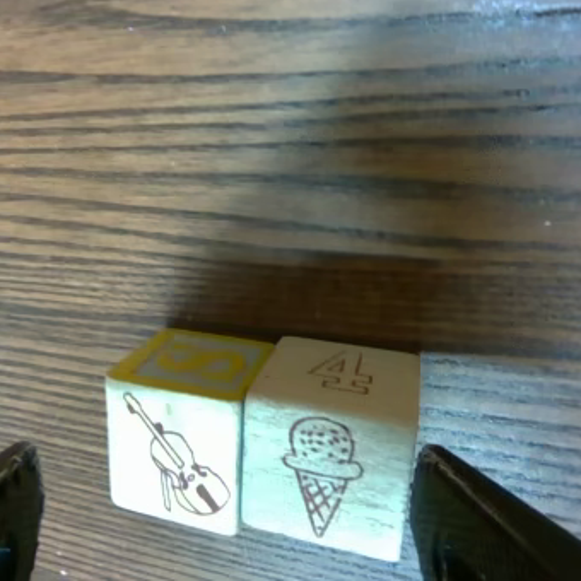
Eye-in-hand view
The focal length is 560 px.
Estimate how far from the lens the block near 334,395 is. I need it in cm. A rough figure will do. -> 10 centimeters
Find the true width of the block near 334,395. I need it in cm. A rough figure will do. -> 3 centimeters
